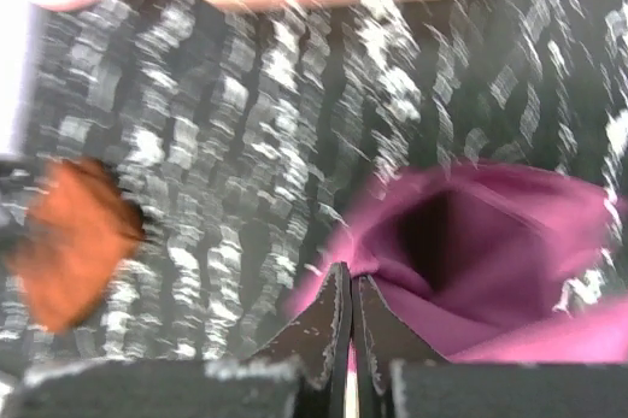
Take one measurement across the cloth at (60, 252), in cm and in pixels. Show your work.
Actual size ≈ 18.4 cm
Edge pixels: (26, 302), (111, 179)
Apparent size = √((111 − 26)² + (302 − 179)²) = 150 px
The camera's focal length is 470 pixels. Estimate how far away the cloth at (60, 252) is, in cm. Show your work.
Depth = focal length × actual size ÷ apparent size = 470 × 18.4 ÷ 150 = 57.7 cm
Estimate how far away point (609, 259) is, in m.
0.37
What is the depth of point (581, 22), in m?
0.39
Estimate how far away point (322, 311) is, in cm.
10.5
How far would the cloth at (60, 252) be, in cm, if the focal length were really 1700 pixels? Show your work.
Depth = focal length × actual size ÷ apparent size = 1700 × 18.4 ÷ 150 = 208.5 cm
